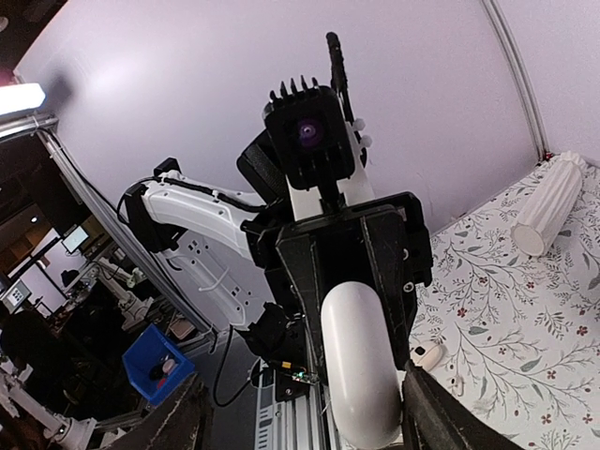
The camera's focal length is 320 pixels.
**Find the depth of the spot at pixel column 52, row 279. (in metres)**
About 2.876 m

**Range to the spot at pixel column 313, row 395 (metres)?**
About 0.507 m

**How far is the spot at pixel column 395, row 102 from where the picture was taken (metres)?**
About 0.627 m

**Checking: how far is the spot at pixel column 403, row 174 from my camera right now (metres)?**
About 0.696 m

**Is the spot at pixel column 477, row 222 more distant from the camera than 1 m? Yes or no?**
No

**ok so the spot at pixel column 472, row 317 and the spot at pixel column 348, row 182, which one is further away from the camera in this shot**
The spot at pixel column 472, row 317

